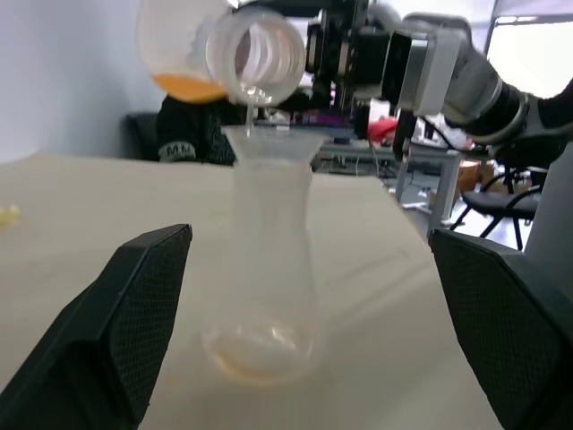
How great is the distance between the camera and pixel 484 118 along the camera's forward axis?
1.077ft

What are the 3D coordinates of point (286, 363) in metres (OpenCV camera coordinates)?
(0.002, 0.093, 0.222)

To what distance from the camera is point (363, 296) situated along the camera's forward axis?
0.309 meters

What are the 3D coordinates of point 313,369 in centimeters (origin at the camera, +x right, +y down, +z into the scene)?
(1.8, 9.6, 21.9)

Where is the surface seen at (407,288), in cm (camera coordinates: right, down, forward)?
(11.5, 6.8, 32.7)

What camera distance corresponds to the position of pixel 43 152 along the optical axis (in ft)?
2.402

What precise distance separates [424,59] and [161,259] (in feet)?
0.746

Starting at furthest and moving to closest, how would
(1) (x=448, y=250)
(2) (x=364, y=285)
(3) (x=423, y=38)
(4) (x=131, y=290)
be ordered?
(2) (x=364, y=285)
(3) (x=423, y=38)
(1) (x=448, y=250)
(4) (x=131, y=290)

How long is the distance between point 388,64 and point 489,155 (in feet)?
0.674

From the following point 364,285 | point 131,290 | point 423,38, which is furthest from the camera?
point 364,285

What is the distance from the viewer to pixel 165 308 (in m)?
0.079

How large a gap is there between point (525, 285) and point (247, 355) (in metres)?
0.191

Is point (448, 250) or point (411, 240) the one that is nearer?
point (448, 250)

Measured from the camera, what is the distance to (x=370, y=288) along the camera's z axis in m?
0.322

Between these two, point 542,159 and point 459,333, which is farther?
point 542,159

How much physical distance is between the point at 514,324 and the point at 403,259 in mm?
333

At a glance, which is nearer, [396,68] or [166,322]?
[166,322]

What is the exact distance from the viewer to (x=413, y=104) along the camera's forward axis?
0.850ft

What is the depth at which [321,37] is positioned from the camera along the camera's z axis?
0.770ft

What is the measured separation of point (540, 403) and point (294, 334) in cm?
20.0

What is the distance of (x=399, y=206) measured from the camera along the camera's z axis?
56.7 cm

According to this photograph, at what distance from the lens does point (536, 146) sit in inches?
13.53
